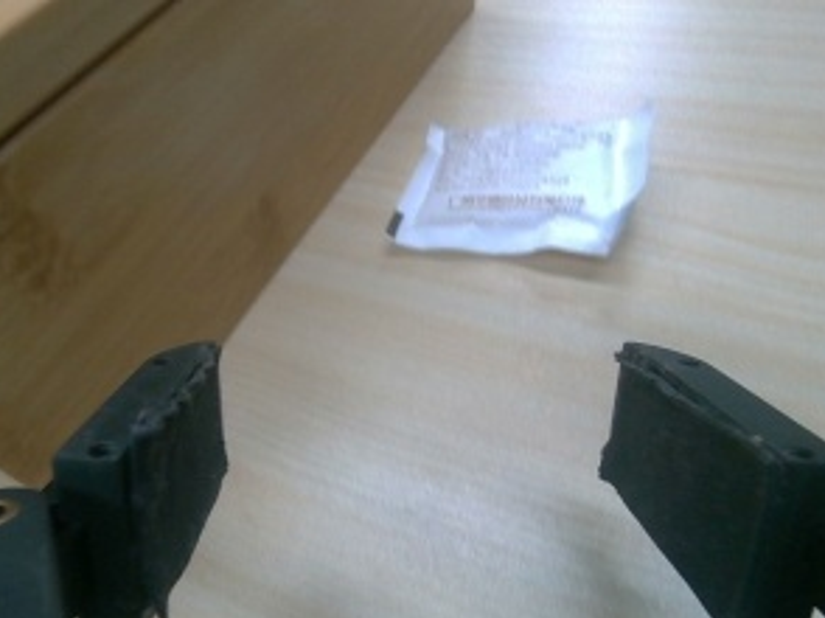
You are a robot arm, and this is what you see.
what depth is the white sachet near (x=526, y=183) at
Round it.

Around 17cm.

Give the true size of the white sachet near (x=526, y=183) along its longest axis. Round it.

About 6cm.

